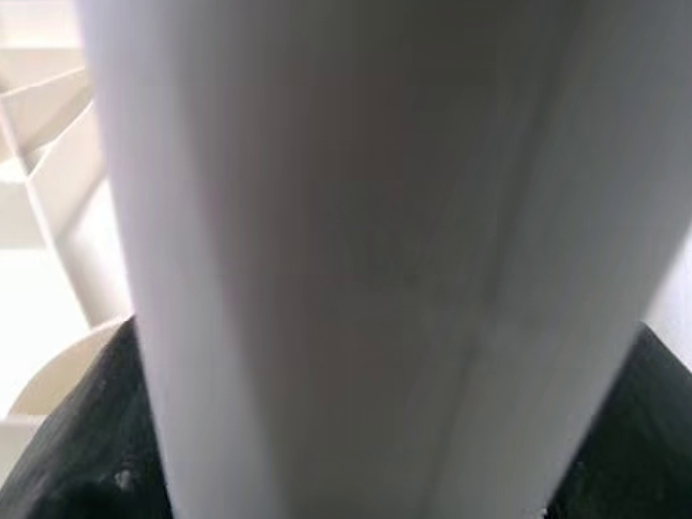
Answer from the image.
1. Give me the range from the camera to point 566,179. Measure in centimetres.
5.1 centimetres.
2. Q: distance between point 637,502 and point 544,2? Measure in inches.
2.0 inches.
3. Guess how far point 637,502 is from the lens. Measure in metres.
0.064 metres.
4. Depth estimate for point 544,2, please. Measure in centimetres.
4.4 centimetres.
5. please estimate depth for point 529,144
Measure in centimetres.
4.9 centimetres.
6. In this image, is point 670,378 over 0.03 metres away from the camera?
Yes.
